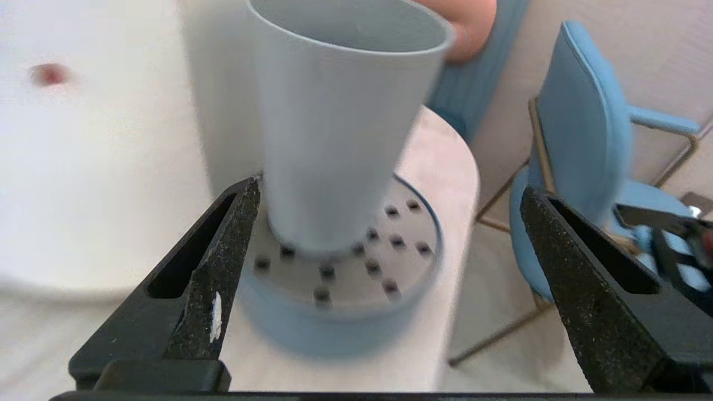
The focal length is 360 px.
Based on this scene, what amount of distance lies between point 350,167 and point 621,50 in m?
1.116

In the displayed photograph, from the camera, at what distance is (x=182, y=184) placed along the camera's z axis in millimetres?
176

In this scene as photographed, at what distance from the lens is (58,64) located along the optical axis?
4.95 inches

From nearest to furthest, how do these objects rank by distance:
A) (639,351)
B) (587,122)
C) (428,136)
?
(639,351), (428,136), (587,122)

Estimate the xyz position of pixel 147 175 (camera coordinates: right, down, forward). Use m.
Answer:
(-0.095, -0.011, 0.165)

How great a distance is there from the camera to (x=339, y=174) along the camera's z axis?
0.517 feet

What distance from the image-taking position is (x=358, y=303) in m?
0.183

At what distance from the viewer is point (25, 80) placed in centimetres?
12.8

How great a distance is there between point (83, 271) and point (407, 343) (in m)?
0.186

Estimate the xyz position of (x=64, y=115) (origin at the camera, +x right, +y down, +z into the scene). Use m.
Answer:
(-0.110, -0.032, 0.137)

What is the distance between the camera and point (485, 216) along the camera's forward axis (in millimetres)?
1397

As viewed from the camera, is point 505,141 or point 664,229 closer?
point 664,229

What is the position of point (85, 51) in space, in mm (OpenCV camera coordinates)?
(-94, -52, 127)

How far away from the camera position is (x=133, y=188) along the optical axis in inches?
6.56

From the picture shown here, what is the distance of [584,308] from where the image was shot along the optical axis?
8.9cm

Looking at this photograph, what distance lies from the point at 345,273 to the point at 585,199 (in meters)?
0.532

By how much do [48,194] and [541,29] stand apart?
110.4 cm

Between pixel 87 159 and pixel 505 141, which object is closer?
pixel 87 159

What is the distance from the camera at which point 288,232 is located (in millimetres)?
196

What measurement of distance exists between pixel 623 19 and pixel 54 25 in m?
1.163

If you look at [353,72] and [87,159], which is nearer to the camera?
[353,72]

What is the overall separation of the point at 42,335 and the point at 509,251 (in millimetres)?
1375

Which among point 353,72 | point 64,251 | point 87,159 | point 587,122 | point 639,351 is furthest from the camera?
point 587,122
